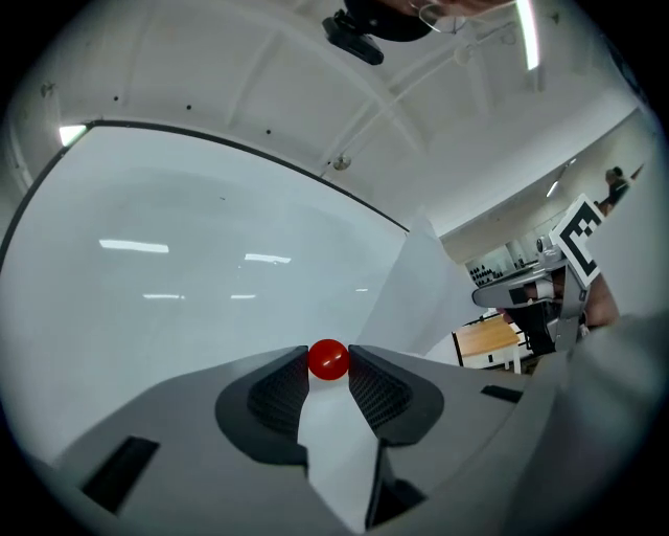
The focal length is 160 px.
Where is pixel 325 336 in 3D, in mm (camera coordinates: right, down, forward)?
(-11, 88, 194)

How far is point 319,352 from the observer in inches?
4.15

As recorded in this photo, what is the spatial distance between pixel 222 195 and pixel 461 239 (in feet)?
15.718

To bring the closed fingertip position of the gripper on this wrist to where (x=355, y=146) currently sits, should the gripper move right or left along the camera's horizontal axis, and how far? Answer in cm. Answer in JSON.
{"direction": "right", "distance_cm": 26.8}

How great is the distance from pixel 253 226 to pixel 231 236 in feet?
0.114

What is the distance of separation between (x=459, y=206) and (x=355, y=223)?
275.1 centimetres

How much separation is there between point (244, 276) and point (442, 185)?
293.6cm

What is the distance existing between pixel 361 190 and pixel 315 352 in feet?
9.245

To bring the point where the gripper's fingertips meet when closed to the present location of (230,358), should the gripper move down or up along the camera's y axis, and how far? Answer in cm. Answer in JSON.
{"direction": "down", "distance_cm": 2.9}

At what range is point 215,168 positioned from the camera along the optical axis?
187mm

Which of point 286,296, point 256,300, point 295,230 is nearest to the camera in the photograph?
point 256,300

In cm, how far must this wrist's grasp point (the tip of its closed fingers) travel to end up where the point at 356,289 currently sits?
17.1

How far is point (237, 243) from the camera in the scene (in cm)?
17.1

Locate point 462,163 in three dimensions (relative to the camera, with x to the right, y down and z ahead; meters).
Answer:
(1.875, -1.530, 1.675)

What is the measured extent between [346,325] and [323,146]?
2688mm

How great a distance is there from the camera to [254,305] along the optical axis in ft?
0.509

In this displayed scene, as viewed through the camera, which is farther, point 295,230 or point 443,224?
point 443,224

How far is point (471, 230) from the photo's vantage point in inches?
123.47

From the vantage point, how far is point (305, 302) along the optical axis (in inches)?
7.81

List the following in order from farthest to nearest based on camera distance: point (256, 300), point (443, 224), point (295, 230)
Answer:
point (443, 224) > point (295, 230) > point (256, 300)

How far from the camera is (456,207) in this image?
212.6 centimetres

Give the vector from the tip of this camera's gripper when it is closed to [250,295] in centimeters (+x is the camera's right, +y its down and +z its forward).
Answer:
(-9.8, -2.4, 4.7)

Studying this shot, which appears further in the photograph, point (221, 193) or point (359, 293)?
point (359, 293)

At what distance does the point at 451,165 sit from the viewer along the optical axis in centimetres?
178.5

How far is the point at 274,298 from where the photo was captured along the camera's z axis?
173 mm

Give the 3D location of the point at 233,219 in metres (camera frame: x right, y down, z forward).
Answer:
(-0.130, -0.063, 0.179)

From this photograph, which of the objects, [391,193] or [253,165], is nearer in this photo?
[253,165]
